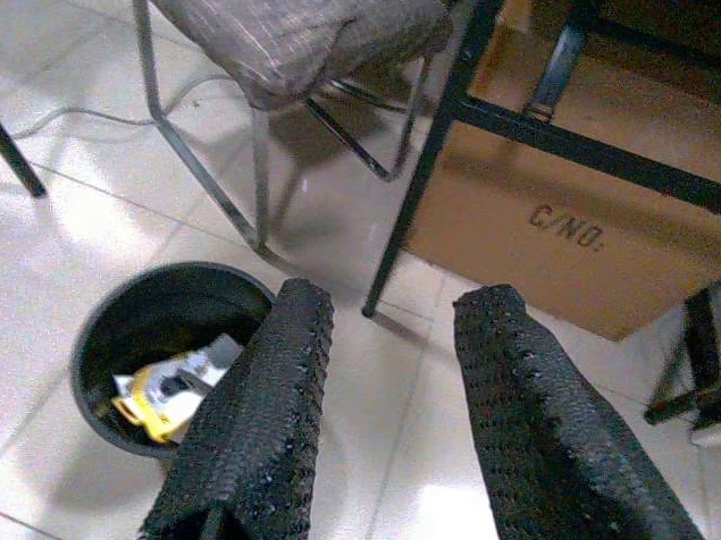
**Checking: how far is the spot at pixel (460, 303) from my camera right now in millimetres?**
104 mm

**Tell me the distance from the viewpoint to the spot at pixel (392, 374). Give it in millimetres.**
807 mm

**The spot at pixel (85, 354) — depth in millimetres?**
522 mm

